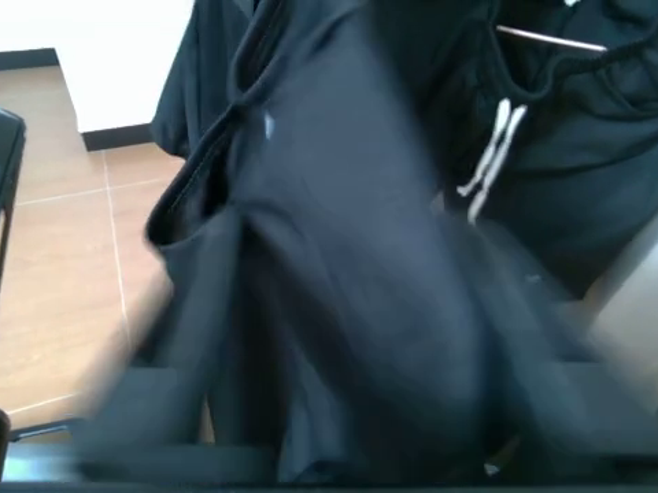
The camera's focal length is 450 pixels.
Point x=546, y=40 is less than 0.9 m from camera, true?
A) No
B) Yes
B) Yes
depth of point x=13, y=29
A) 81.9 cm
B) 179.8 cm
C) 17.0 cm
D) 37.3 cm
B) 179.8 cm
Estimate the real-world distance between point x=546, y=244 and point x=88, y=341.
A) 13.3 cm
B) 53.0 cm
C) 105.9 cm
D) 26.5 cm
C) 105.9 cm
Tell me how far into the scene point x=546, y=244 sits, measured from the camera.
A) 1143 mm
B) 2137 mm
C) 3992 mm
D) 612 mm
D) 612 mm
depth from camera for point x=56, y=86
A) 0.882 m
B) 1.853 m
B) 1.853 m
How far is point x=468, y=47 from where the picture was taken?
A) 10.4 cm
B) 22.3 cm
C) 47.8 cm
C) 47.8 cm
